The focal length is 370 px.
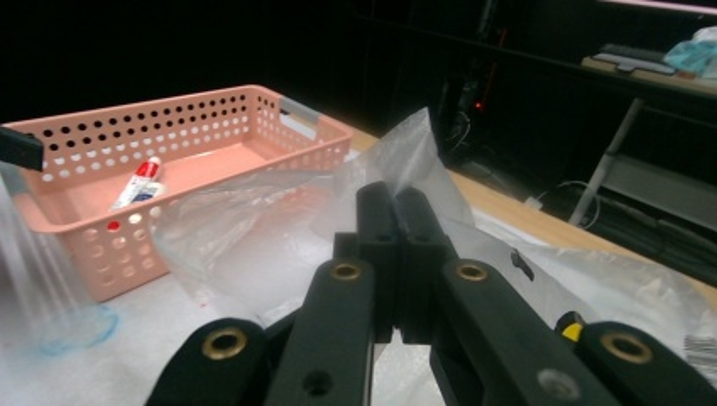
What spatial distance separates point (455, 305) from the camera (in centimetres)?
6.4

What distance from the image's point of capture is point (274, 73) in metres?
1.406

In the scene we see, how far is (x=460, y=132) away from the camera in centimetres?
182.2

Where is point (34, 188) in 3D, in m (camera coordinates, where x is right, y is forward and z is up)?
(-0.332, 0.375, 0.015)

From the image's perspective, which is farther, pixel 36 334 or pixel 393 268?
pixel 36 334

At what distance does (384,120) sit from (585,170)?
0.868 metres

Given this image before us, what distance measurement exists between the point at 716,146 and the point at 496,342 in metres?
1.652

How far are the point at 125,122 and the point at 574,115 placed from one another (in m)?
1.637

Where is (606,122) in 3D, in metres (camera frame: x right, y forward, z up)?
(0.976, 1.434, 0.315)

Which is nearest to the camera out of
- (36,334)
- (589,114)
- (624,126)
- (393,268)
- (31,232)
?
(393,268)

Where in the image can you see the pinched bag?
(256, 229)

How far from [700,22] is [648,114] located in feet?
1.010

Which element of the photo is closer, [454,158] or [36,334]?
[36,334]

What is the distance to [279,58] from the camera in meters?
1.396

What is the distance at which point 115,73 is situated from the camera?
3.202 ft

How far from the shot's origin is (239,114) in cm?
52.1

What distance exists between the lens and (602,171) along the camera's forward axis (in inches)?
55.09

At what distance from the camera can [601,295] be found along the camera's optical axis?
27.8 cm
